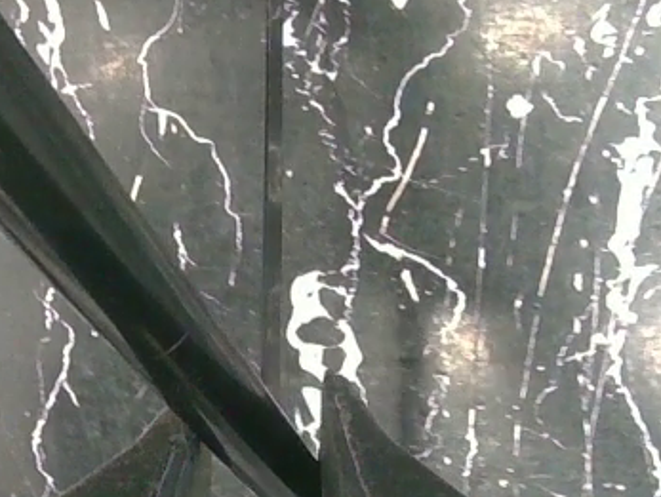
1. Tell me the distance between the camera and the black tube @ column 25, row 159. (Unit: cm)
6.7
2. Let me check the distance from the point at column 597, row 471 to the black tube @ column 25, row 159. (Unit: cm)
22.7
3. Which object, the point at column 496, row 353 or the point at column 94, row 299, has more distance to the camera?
point at column 496, row 353
